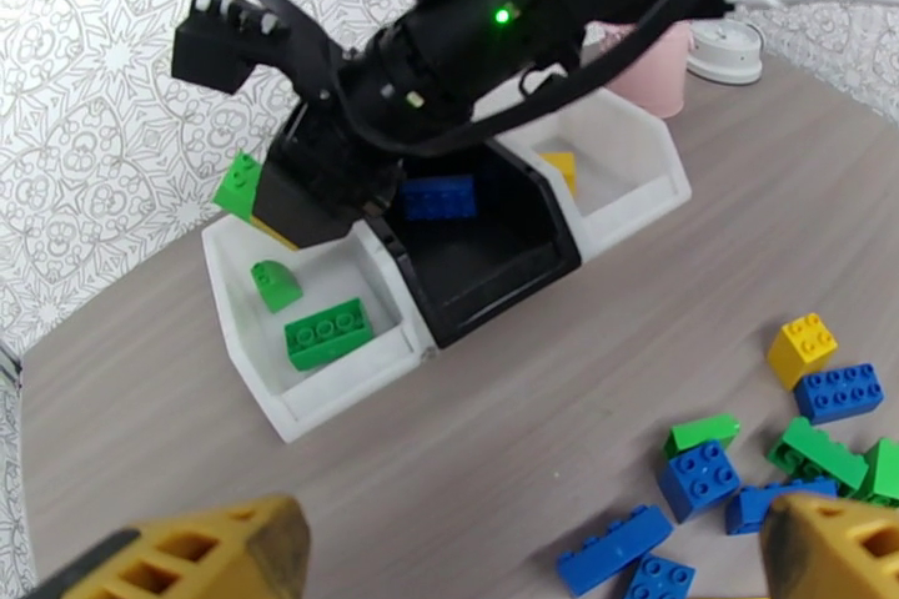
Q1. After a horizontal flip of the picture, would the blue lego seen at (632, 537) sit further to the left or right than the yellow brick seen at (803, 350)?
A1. Right

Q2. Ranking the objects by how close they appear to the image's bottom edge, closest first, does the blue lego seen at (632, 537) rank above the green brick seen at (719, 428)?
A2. Yes

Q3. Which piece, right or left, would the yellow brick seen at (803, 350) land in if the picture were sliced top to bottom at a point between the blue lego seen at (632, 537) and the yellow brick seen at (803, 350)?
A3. Right

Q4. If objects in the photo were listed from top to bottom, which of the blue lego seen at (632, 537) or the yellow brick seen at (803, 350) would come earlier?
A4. The yellow brick

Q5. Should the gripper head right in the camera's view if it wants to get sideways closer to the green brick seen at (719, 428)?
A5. Yes

